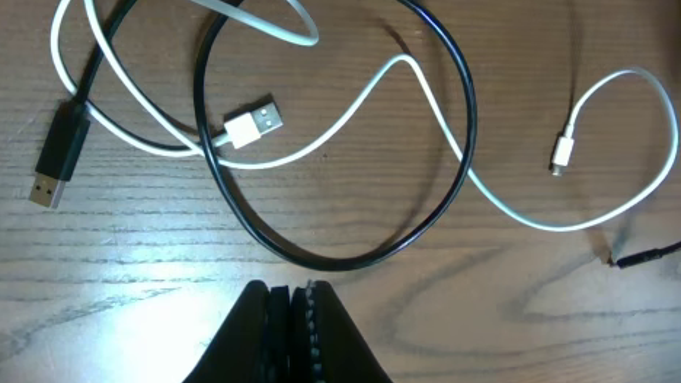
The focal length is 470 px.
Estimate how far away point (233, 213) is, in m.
0.233
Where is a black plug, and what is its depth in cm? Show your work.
Position in the image: (69, 130)
Opposite edges: (42, 147), (78, 159)
Span in pixels = sqrt((78 - 42)^2 + (159 - 147)^2) = 38 px
True span: about 1.5 cm
Distance from the camera = focal length * true span / span in pixels = 470 * 1.5 / 38 = 18.6 cm
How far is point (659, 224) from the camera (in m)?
0.336
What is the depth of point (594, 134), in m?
0.299
